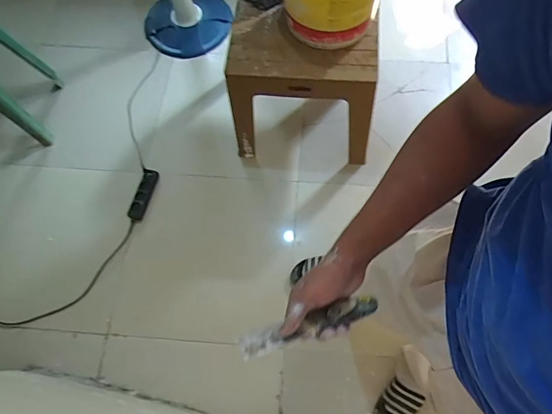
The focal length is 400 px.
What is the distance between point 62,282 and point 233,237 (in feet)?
1.978

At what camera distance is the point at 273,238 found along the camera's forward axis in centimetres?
152.7

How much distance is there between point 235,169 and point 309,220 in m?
0.345

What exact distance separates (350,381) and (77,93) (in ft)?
5.039

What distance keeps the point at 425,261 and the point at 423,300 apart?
0.055 metres

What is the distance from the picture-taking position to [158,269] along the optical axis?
146.7 centimetres

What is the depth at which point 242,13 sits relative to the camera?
3.895ft

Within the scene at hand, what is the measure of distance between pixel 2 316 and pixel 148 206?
57.2 cm

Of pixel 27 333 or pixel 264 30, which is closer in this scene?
pixel 264 30

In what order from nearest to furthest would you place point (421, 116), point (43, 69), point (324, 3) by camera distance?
1. point (324, 3)
2. point (43, 69)
3. point (421, 116)

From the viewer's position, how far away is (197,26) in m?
1.707

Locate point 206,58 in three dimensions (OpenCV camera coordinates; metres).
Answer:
(-0.296, -0.638, 1.722)

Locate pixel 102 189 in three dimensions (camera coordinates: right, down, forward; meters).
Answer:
(-0.626, -0.065, 1.474)

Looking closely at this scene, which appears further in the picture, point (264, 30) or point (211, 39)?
point (211, 39)

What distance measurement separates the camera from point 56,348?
1.335m

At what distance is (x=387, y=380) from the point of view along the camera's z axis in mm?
1280

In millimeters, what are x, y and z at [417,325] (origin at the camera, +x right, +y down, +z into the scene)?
(210, 175, 578)

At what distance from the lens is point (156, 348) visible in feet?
4.446

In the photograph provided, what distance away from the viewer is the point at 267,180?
59.82 inches

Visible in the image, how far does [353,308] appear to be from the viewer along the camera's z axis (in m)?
0.525

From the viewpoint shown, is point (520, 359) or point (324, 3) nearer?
point (520, 359)

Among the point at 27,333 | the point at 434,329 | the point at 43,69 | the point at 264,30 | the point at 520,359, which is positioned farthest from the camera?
the point at 43,69

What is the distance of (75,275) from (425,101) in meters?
1.545
